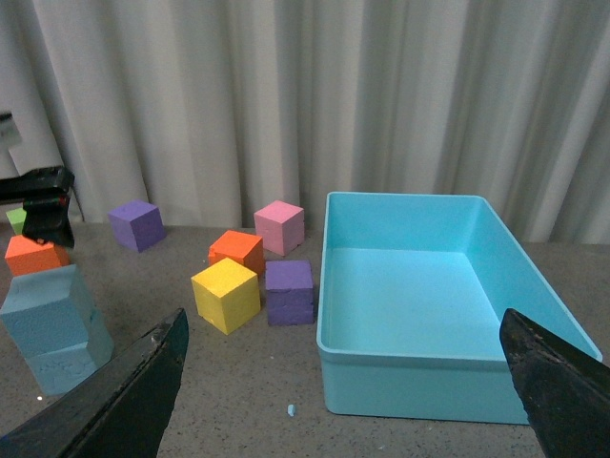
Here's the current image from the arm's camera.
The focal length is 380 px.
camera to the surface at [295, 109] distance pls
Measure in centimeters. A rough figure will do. Approximately 62 cm
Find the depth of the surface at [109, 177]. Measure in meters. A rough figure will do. Approximately 0.68 m
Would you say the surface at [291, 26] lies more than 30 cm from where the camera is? Yes
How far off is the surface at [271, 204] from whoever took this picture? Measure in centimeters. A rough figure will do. Approximately 66 cm
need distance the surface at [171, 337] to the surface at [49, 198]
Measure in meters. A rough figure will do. Approximately 0.31 m
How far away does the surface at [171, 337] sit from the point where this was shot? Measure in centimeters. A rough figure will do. Approximately 9 cm
